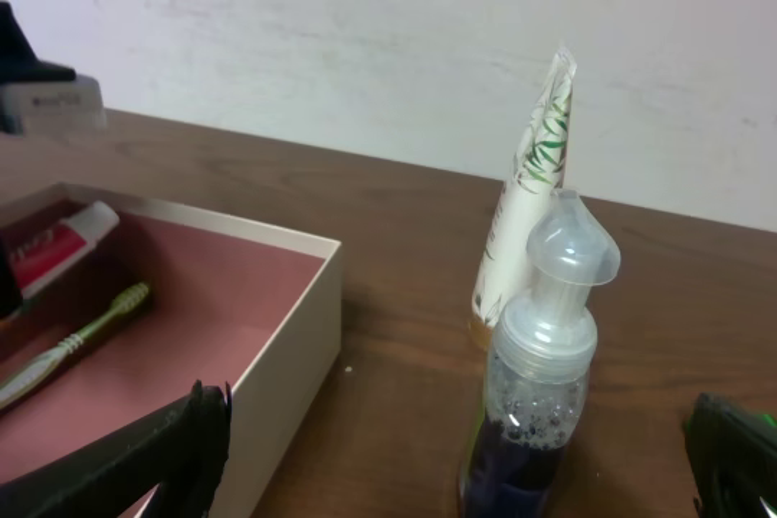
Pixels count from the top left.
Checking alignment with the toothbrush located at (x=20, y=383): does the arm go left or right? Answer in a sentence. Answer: In the photo, the toothbrush located at (x=20, y=383) is found to the left of the gripper.
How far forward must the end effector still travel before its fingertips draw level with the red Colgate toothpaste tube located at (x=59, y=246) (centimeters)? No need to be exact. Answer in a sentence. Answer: The gripper's remaining advance to be level with the red Colgate toothpaste tube located at (x=59, y=246) is 15 cm.
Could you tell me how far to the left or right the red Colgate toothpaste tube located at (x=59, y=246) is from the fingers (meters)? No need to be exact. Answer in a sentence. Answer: Compared with the fingertips, the red Colgate toothpaste tube located at (x=59, y=246) sits off to the side by 0.21 m to the left.
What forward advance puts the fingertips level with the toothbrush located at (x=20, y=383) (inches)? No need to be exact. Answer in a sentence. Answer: The fingertips would draw level with the toothbrush located at (x=20, y=383) after a forward move of 5 in.
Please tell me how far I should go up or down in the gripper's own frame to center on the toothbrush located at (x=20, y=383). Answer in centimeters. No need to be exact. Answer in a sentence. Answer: The up/down offset of the toothbrush located at (x=20, y=383) from the tool axis, in gripper coordinates, is 10 cm down.
